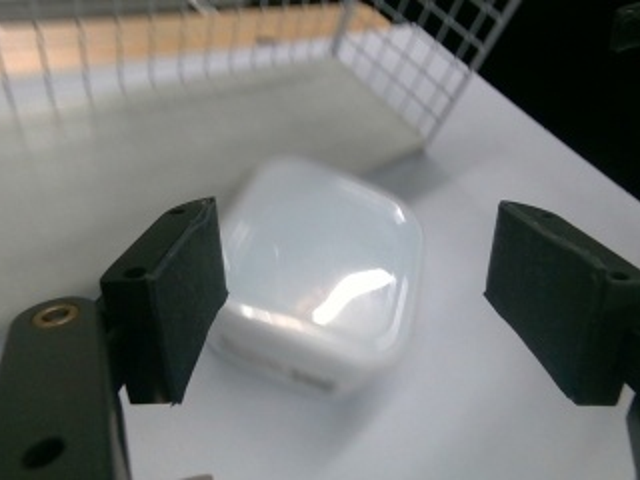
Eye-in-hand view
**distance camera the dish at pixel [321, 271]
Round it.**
~0.22 m

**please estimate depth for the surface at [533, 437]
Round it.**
~0.28 m

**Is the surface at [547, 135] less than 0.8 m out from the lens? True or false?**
True

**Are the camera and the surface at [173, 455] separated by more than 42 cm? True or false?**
False

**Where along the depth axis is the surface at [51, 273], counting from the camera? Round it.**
~0.23 m

